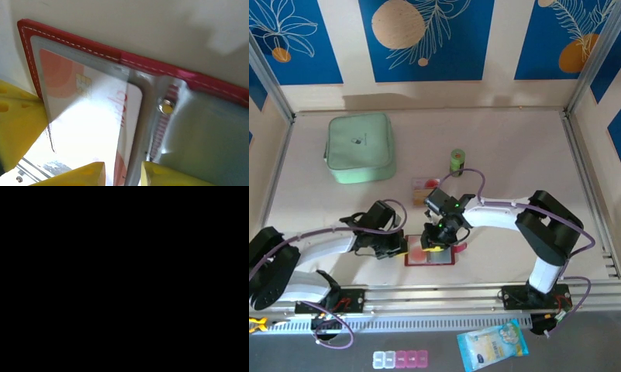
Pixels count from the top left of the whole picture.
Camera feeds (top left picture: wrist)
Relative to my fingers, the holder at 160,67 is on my right.
